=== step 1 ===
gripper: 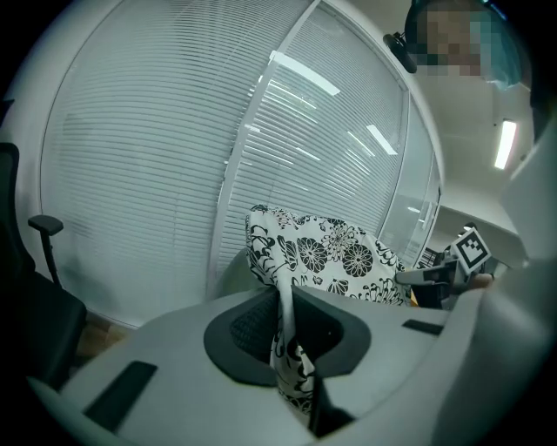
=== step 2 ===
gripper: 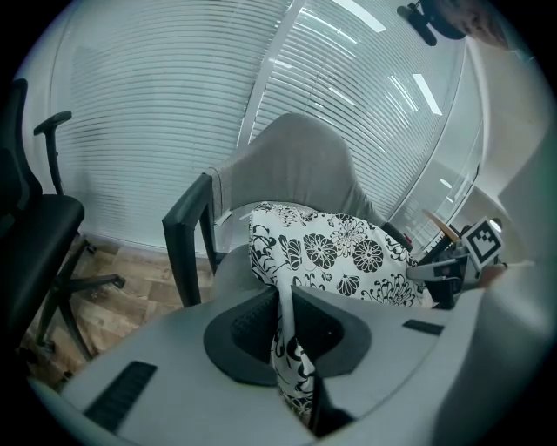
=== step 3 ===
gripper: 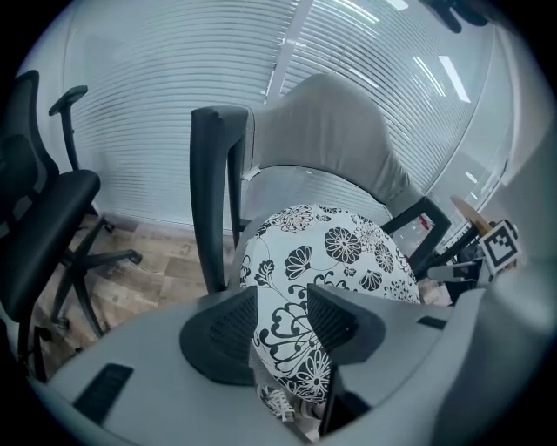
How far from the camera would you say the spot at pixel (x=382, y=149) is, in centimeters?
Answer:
29.9
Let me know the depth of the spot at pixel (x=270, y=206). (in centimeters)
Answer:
62.6
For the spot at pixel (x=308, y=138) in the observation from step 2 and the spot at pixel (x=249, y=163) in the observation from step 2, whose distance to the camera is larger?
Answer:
spot at pixel (x=308, y=138) in the observation from step 2
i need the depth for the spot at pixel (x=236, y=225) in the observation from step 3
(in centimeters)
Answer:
29.0
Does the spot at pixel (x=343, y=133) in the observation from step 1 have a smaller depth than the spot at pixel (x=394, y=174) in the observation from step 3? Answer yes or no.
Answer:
no
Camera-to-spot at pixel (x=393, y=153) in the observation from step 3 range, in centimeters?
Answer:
29.2
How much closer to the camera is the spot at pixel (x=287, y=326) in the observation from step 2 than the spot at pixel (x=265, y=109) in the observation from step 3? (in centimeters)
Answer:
7.9
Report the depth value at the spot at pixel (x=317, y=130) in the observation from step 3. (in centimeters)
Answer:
28.2
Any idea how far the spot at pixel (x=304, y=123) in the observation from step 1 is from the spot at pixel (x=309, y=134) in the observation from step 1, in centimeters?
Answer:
4.8
